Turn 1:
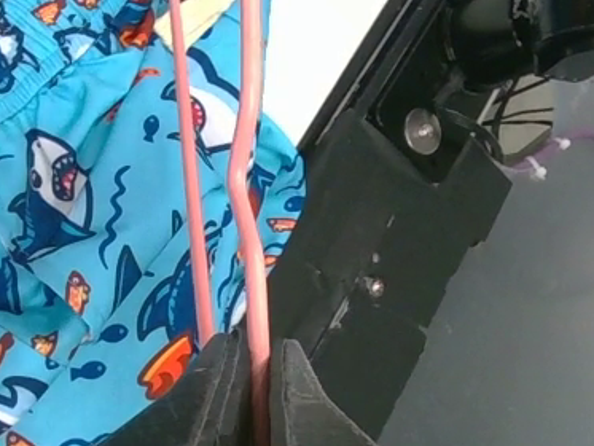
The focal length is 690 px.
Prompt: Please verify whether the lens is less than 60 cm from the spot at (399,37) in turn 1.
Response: yes

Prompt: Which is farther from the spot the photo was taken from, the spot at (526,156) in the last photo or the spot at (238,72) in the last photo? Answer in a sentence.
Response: From the camera's viewpoint, the farther of the spot at (526,156) in the last photo and the spot at (238,72) in the last photo is the spot at (526,156) in the last photo.

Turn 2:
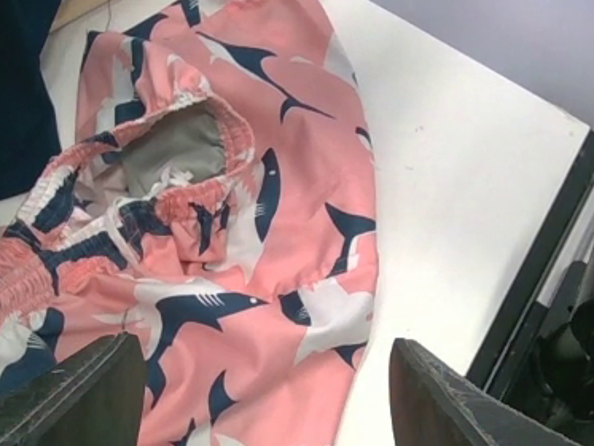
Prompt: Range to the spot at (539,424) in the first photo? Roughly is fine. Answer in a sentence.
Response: The spot at (539,424) in the first photo sits 50 cm from the camera.

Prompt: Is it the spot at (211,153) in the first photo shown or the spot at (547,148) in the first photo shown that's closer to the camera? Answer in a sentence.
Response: Between the spot at (211,153) in the first photo shown and the spot at (547,148) in the first photo shown, the one more in the foreground is the spot at (211,153) in the first photo shown.

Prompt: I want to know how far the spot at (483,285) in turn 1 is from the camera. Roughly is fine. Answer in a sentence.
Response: The depth of the spot at (483,285) in turn 1 is 48 cm.

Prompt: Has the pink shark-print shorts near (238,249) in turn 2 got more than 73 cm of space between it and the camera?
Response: no

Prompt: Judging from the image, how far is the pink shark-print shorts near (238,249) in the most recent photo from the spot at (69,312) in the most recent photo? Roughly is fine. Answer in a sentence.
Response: The direct distance between the pink shark-print shorts near (238,249) in the most recent photo and the spot at (69,312) in the most recent photo works out to 13 cm.

